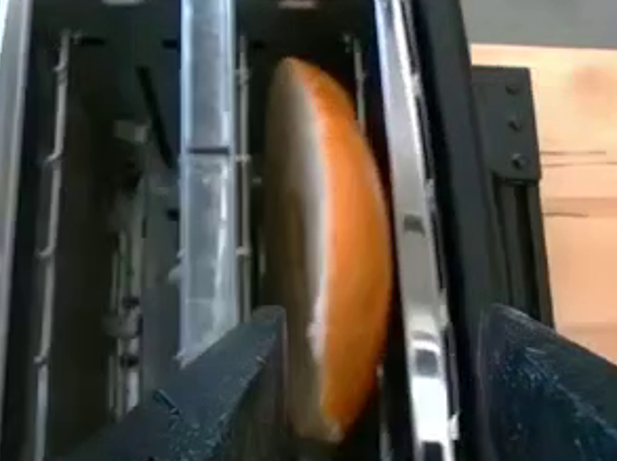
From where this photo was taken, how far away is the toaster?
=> 16.8 centimeters
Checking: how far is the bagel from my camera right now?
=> 15.8 centimeters
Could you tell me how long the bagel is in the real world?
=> 9.9 centimeters
